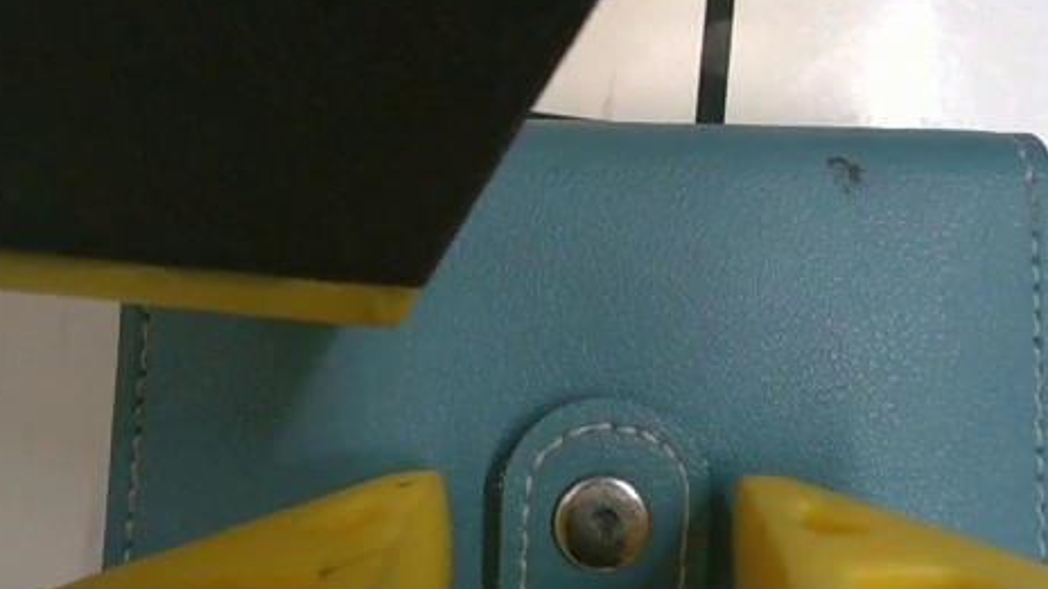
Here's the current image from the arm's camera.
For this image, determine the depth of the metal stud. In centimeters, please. Approx. 9.3cm.
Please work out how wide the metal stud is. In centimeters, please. Approx. 1.0cm.
